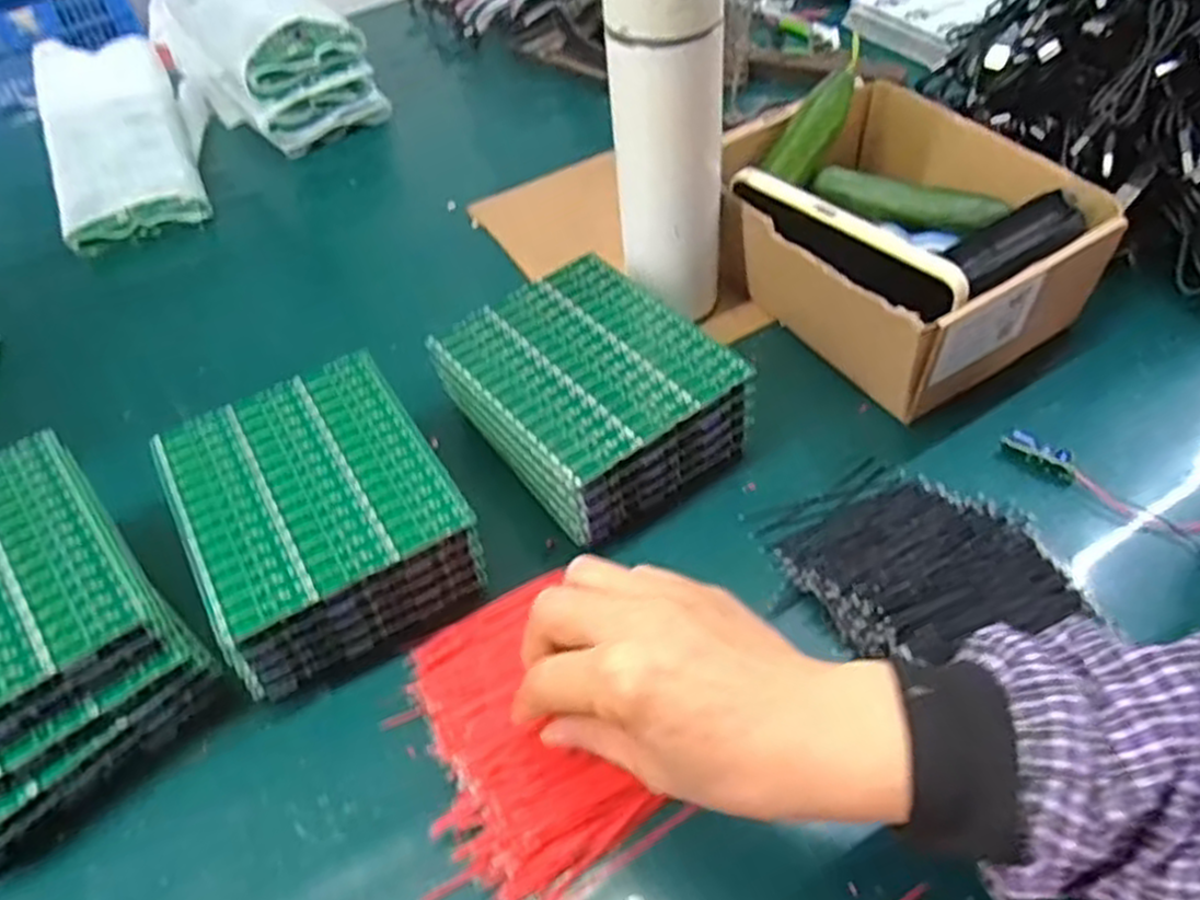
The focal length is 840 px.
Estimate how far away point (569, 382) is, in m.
0.469
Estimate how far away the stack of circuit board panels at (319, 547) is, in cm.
45.5
